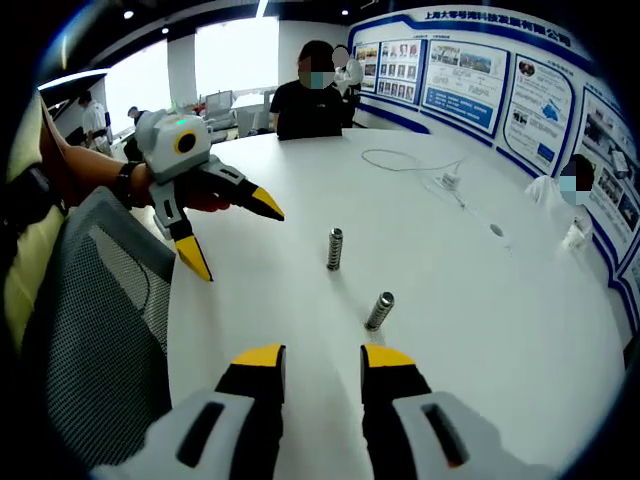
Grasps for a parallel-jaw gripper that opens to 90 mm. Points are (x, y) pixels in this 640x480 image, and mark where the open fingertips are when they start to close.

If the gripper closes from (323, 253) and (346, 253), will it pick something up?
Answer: Yes

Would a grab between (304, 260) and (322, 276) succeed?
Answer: No

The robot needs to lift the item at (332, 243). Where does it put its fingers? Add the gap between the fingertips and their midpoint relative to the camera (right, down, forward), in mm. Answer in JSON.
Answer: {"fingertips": [[312, 253], [355, 250]], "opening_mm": 51, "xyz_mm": [13, 6, 244]}

